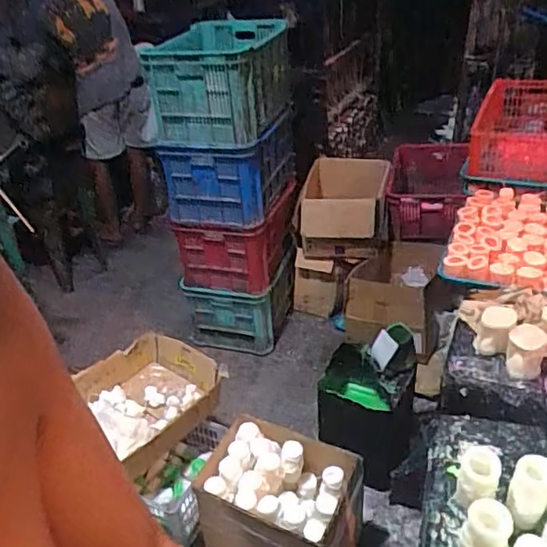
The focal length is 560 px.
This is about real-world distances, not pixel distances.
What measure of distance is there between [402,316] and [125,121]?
1399 millimetres

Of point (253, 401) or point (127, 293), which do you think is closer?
point (253, 401)

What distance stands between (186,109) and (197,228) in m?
0.39

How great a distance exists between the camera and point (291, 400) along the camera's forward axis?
189.0cm

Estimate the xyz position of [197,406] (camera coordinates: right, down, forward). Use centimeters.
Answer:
(-20.2, 35.5, 150.5)

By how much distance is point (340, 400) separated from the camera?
1502 mm

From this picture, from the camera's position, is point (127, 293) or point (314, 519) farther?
point (127, 293)

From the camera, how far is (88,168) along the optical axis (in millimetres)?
2575

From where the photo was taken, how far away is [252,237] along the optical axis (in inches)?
70.94

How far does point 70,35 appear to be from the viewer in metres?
2.17

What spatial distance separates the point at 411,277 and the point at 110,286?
1273 mm

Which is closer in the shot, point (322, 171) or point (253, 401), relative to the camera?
point (253, 401)

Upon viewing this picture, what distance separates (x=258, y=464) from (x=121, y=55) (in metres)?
1.66

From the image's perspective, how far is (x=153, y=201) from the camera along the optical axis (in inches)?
100.00

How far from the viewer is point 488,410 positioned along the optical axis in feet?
3.35

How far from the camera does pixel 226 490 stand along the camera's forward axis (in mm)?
1304

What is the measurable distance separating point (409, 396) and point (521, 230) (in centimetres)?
50.3

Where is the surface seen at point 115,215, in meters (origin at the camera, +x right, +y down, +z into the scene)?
(-0.727, -0.269, 2.592)

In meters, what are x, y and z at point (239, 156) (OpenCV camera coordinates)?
(-0.100, -0.344, 1.653)

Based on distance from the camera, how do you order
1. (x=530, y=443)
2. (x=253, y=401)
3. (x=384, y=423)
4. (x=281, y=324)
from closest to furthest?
(x=530, y=443), (x=384, y=423), (x=253, y=401), (x=281, y=324)

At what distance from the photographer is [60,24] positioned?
2.16m

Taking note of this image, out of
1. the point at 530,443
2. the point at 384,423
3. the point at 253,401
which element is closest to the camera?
the point at 530,443

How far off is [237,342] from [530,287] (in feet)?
3.67
